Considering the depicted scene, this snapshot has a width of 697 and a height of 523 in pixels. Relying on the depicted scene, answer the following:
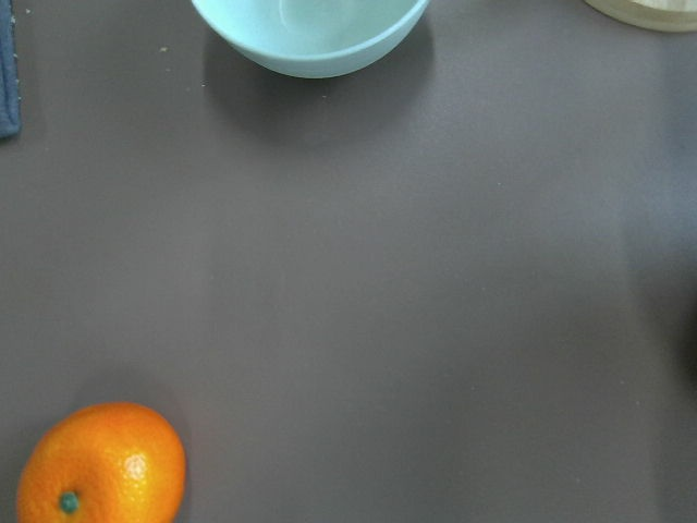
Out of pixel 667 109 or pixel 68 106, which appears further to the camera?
pixel 68 106

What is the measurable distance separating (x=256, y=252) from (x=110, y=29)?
17.2cm

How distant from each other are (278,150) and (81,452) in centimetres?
18.2

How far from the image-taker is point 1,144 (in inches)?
12.15

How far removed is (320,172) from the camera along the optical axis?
289mm

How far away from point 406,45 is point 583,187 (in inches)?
5.11

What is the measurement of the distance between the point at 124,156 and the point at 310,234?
0.123 m

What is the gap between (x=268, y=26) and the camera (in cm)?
29.6

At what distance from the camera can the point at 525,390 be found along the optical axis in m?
0.262

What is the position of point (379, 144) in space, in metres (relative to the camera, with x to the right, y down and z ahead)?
(0.017, -0.066, 0.288)

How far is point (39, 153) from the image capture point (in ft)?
1.003

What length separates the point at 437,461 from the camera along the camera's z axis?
0.856ft

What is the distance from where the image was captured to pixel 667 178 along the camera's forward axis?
27.2 cm

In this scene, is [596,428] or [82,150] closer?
[596,428]

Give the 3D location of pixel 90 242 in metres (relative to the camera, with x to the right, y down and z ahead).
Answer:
(-0.151, -0.010, 0.294)

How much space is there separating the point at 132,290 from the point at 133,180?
6.5 centimetres

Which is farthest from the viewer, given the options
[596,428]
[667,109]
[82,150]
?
[82,150]

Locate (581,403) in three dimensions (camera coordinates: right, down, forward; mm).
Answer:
(119, 74, 259)

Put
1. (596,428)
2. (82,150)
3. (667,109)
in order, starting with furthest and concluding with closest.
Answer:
(82,150) → (667,109) → (596,428)

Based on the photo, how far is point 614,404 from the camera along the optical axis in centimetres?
25.8

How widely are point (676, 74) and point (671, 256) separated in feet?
0.340

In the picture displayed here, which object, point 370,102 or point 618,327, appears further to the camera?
point 370,102

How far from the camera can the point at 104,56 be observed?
31.1cm
